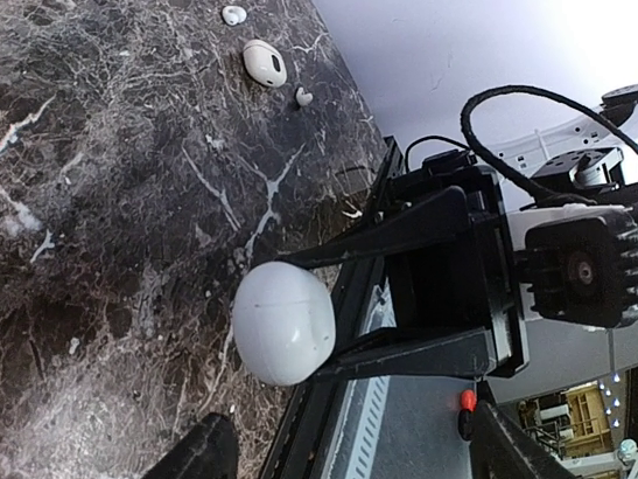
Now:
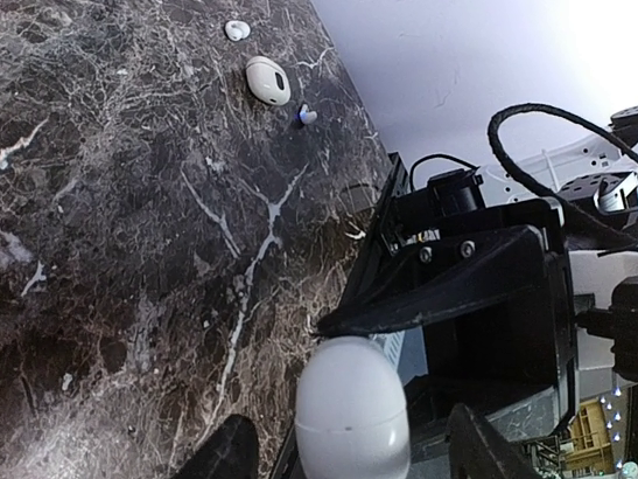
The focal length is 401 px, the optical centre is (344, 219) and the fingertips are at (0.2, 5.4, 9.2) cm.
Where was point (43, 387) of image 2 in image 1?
[51, 351]
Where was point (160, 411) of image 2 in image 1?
[164, 377]
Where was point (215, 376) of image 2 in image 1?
[217, 344]
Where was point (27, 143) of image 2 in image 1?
[35, 118]
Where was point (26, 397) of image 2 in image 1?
[34, 360]
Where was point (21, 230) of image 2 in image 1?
[30, 200]
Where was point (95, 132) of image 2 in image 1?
[99, 109]
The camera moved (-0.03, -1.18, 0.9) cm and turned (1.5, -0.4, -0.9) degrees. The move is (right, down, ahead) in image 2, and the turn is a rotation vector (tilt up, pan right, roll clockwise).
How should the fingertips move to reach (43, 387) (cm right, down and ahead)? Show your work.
Same point in image 1: (51, 351)
Lens distortion: too large to triangulate
Estimated depth ≈ 12.2 cm
Right of the camera ≈ -12.4 cm
Down from the camera ≈ 6.9 cm
Offset = (right, down, depth) − fingertips = (-12.4, 6.9, 12.2) − (0.2, 5.4, 9.2) = (-12.6, 1.5, 3.0) cm
Between the fingers? no
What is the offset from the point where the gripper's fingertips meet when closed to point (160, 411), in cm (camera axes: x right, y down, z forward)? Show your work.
Same point in image 1: (164, 377)
Lens distortion: too large to triangulate
Estimated depth ≈ 17.0 cm
Right of the camera ≈ -9.2 cm
Down from the camera ≈ 9.6 cm
Offset = (right, down, depth) − fingertips = (-9.2, 9.6, 17.0) − (0.2, 5.4, 9.2) = (-9.4, 4.2, 7.8) cm
Between the fingers? no
